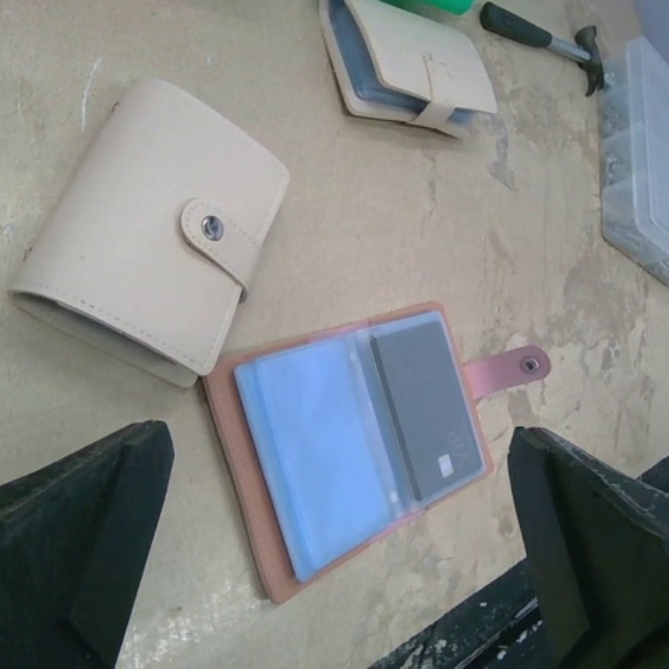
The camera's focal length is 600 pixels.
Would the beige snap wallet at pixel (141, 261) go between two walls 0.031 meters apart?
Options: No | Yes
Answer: No
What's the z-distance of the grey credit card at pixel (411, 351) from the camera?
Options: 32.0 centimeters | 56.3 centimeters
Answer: 32.0 centimeters
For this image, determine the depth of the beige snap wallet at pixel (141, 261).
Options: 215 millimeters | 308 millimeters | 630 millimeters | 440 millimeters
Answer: 215 millimeters
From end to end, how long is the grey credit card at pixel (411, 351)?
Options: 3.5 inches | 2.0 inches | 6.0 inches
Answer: 3.5 inches
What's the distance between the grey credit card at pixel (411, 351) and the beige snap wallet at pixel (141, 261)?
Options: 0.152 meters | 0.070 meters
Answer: 0.152 meters
